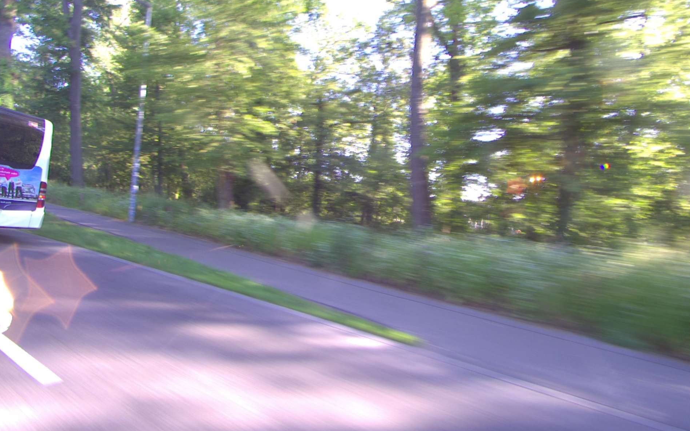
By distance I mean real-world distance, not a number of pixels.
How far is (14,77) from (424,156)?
55.2 feet

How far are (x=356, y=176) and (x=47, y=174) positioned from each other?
31.8 ft

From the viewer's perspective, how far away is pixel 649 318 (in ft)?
17.9

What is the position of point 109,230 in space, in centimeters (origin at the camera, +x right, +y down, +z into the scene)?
(-808, 50, 1233)

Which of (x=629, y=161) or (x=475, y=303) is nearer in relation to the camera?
(x=475, y=303)

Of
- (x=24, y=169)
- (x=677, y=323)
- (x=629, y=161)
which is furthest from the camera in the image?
(x=629, y=161)

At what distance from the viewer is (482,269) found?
674 cm

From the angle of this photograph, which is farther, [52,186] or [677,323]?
[52,186]

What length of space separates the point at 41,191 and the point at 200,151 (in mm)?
6802

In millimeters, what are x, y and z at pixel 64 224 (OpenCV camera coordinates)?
(-9754, 314, 12552)

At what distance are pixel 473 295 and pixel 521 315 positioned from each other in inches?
33.9

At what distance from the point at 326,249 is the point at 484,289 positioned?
3.95 m

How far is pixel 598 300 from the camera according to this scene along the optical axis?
5875 millimetres

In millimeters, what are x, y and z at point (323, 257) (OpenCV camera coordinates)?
(-546, 1024, 9043)

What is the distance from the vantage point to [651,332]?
535cm

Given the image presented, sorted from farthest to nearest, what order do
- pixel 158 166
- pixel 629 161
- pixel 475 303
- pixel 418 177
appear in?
1. pixel 158 166
2. pixel 418 177
3. pixel 629 161
4. pixel 475 303

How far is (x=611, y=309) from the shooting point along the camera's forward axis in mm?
5758

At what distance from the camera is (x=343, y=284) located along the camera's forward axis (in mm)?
7857

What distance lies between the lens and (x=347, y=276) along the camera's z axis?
856 centimetres

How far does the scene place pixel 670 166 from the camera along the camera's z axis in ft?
30.0

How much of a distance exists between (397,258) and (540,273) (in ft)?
9.95

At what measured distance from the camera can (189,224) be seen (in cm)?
1285

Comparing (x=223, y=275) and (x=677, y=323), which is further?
(x=223, y=275)
